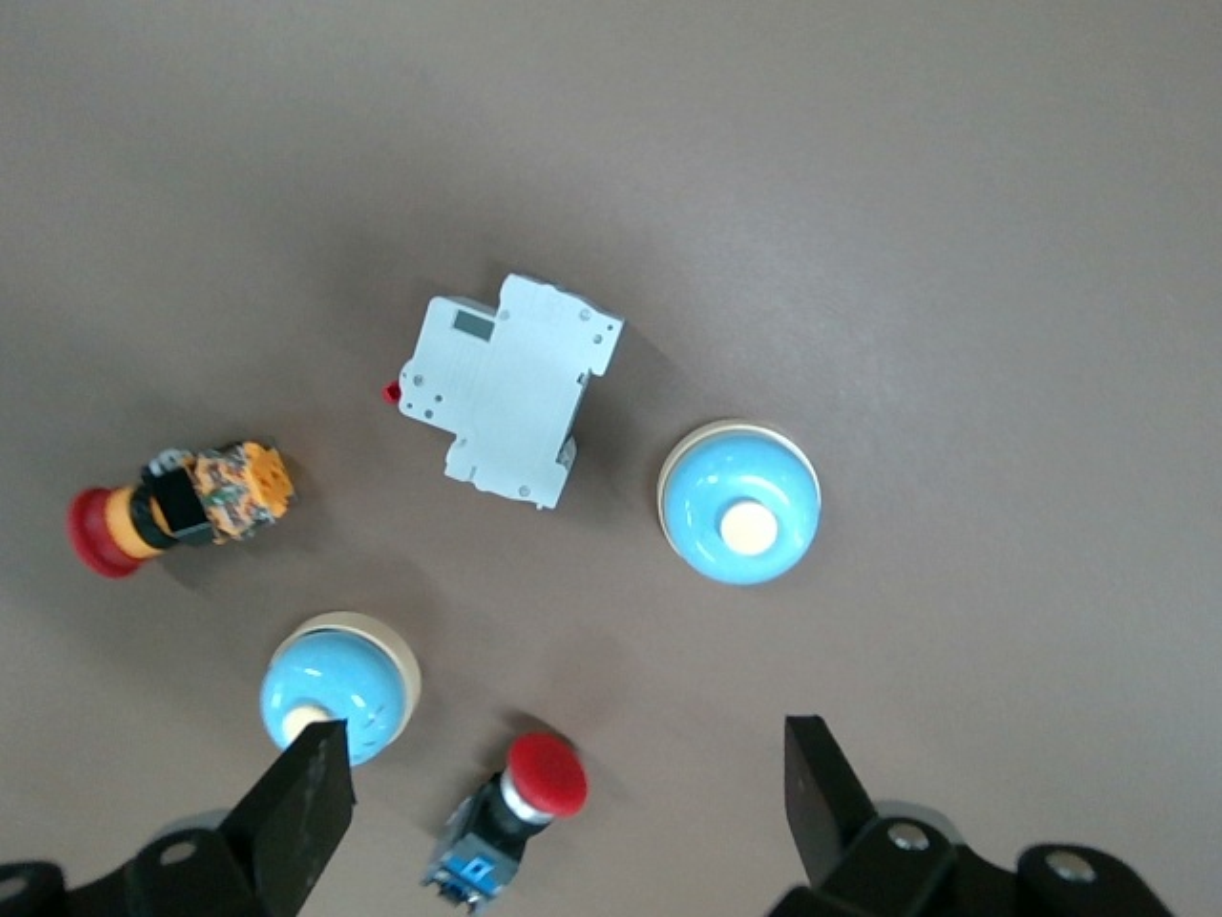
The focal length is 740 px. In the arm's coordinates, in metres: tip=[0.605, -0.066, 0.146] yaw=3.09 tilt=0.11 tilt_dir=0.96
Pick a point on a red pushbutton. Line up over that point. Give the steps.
Red pushbutton: at (510, 812)
Going straight down, the gripper lands at: (606, 530)
Gap right in the image ≈ -0.039 m
Gap up in the image ≈ -0.110 m
Image right, in the arm's axes = (cos(yaw), sin(yaw)) = (cos(3.09), sin(3.09)) = (-0.999, 0.052)
Image up, in the arm's axes = (-sin(yaw), cos(yaw)) = (-0.052, -0.999)
Move = gap right · image right + gap up · image up = -0.039 · (-0.999, 0.052) + (-0.110) · (-0.052, -0.999) = (0.045, 0.108) m
New position = tip + move = (0.605, -0.066) + (0.045, 0.108) = (0.650, 0.042) m
Length of the move = √(0.045² + 0.108²) = 0.117 m
Lined up already (within 0.02 m)? 0.117 ≥ 0.02, so no
